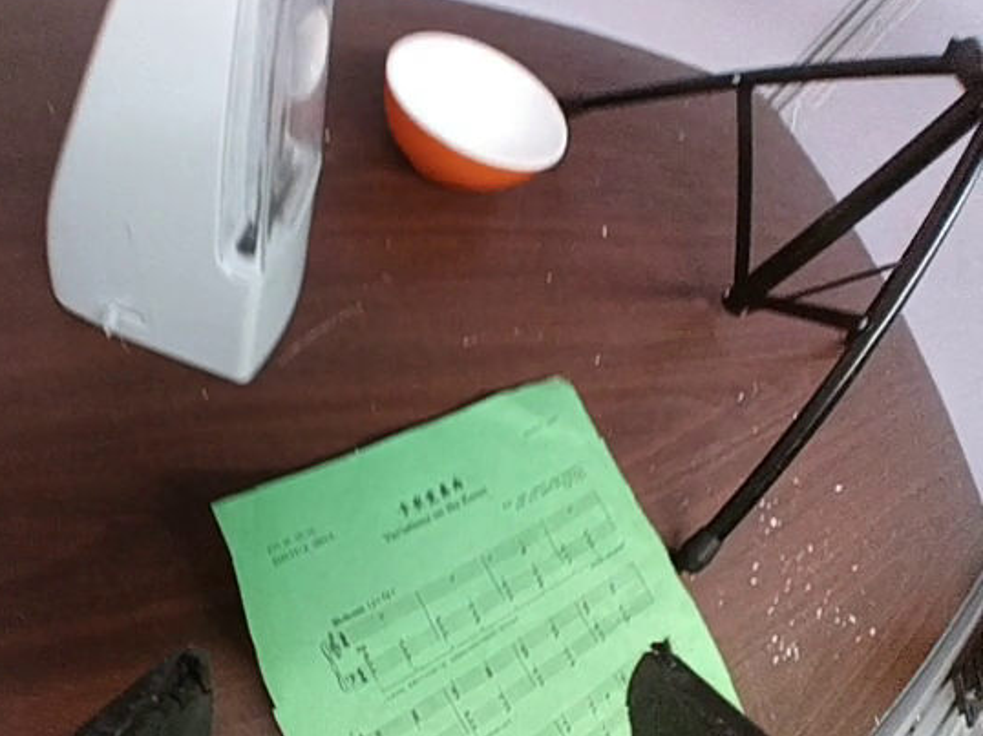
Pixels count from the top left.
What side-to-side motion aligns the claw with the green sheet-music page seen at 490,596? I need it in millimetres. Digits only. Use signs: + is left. -30
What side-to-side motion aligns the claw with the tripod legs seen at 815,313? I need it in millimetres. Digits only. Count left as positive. -225
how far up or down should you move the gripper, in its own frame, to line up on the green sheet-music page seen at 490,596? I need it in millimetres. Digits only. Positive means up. -111
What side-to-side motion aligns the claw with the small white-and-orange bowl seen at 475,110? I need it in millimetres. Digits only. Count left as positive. -33
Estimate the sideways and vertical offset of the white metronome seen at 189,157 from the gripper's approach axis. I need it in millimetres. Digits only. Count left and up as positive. (+73, +74)
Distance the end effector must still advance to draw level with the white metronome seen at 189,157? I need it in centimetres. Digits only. 12.1
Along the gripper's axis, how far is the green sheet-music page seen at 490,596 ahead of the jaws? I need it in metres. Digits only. 0.131
